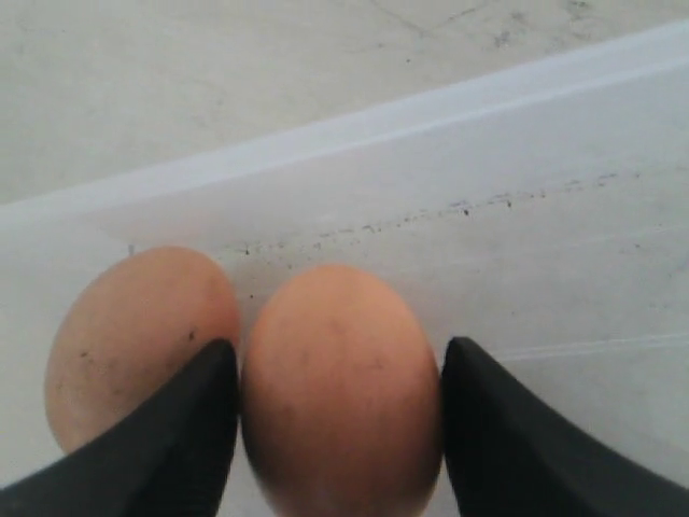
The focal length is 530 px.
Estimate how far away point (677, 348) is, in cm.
11.7
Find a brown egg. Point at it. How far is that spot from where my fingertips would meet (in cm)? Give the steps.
Where the fingertips would meet: at (340, 376), depth ≈ 12.0 cm
Brown egg: at (340, 385), depth ≈ 9.7 cm
Ahead = object depth - fingertip depth = 9.7 - 12.0 = -2.3 cm
Right of the fingertips ≈ 0.0 cm
Down from the fingertips ≈ -0.4 cm
Total distance = √(ahead² + right² + down²) = √((-2.3)² + 0.0² + (-0.4)²) = 2.3 cm
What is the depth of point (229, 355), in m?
0.11
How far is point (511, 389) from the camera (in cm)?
9.6
